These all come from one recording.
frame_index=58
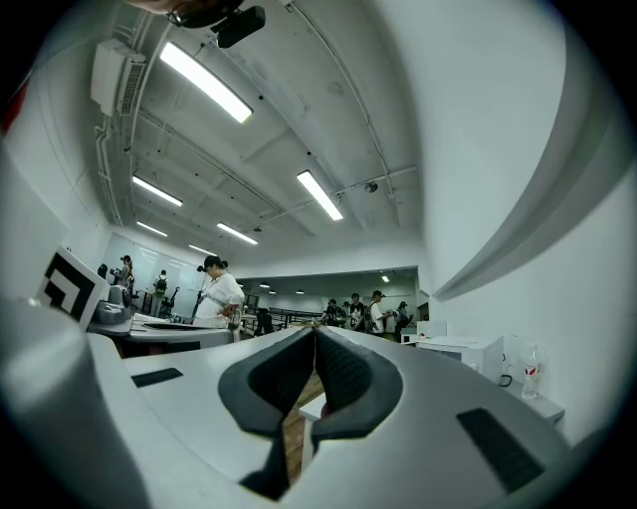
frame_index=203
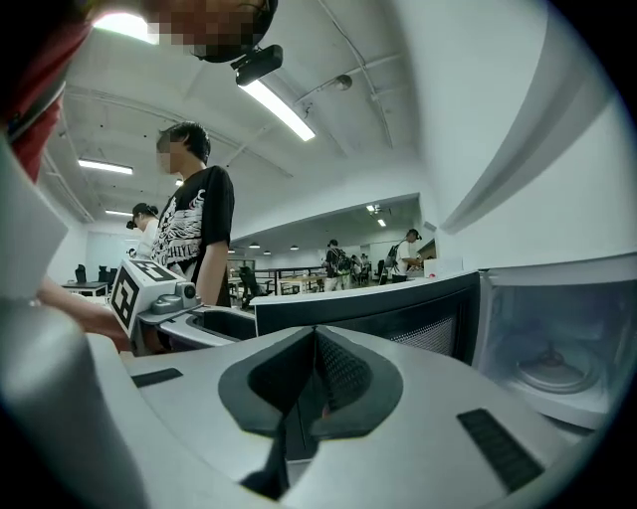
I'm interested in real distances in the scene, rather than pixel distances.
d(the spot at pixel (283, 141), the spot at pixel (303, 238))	3.29 m
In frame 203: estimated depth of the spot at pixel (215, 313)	0.17 m
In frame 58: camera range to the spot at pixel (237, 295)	1.25 m
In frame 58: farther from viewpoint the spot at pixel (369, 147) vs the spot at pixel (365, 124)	the spot at pixel (369, 147)
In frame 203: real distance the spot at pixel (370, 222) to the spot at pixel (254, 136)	4.14 m
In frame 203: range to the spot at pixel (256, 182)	3.87 m
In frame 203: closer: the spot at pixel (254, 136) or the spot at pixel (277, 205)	the spot at pixel (254, 136)
